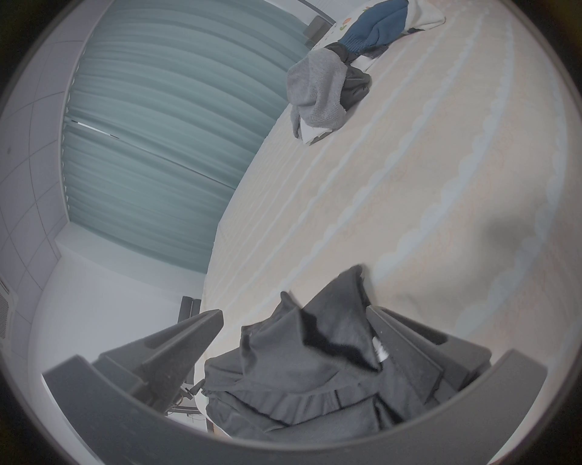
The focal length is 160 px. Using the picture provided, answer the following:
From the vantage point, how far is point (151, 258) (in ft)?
6.255

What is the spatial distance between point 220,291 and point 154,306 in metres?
2.164

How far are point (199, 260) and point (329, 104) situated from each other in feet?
8.665

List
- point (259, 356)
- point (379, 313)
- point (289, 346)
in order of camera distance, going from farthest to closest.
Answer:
point (259, 356) > point (289, 346) > point (379, 313)

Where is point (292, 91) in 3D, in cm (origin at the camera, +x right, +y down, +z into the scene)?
(0.3, -31.2, 27.5)

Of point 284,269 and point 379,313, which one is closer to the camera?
point 379,313

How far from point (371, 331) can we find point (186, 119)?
1.744m

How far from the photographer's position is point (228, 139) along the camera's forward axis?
4.090 feet

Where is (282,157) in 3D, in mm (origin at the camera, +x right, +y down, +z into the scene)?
(-25, -242, 474)

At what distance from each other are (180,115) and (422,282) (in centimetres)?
177.0

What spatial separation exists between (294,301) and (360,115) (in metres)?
0.314

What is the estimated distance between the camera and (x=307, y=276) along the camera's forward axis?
202mm

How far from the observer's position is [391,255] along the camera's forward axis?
0.123 m

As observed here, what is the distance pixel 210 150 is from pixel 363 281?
1.628m

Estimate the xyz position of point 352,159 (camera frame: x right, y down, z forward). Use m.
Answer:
(0.087, -0.104, 0.203)

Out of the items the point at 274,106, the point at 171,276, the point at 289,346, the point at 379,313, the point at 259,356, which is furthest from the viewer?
the point at 171,276

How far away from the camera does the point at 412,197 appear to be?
0.396 ft

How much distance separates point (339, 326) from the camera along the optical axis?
136 mm

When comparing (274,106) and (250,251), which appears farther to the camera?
(274,106)

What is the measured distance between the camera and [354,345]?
116 millimetres

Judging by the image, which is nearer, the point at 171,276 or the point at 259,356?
the point at 259,356

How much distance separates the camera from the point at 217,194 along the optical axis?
5.201 ft

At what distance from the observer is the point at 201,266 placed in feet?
7.858
